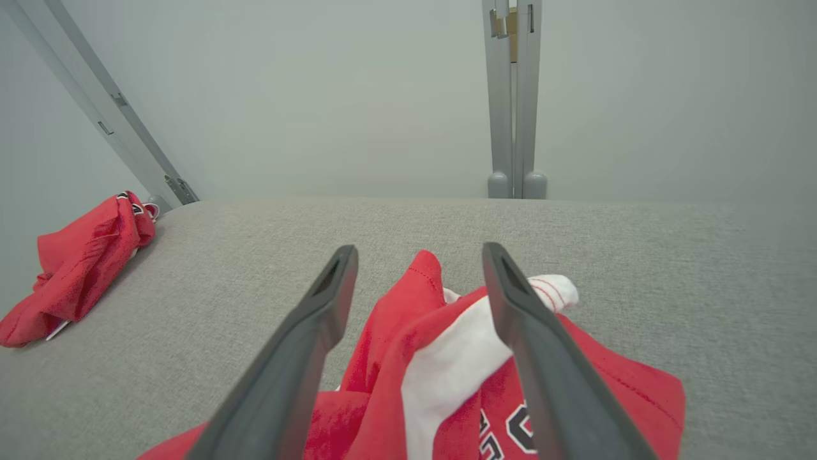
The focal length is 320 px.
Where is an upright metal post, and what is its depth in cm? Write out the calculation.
Pixel: (514, 96)
Edges: (488, 100), (537, 98)
Apparent size = √((537 - 488)² + (100 - 98)²) = 49 px
Real size ≈ 7.7 cm
Depth = focal length · real size / apparent size = 320 · 7.7 / 49 = 50.3 cm
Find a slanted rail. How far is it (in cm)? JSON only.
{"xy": [96, 108], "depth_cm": 77.1}
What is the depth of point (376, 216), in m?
0.339
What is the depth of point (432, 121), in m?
0.580
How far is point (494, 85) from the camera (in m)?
0.505
